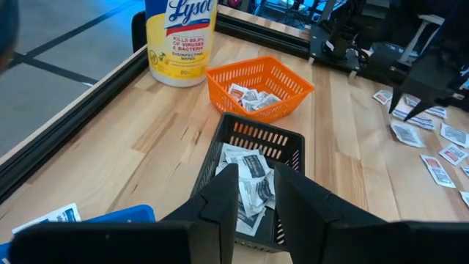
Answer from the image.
Of the blue basket located at 139,213 and the orange basket located at 261,73, the object located farther from the end-effector's fingertips is the orange basket.
Pushing the black basket located at 242,132 to the blue basket located at 139,213 moves it, in depth from the camera, closer
If the blue basket located at 139,213 were picked up and set down at the black basket located at 242,132, it would have traveled across the image to the right.
For the orange basket located at 261,73 versus the black basket located at 242,132 in the camera frame, the vertical direction is up.
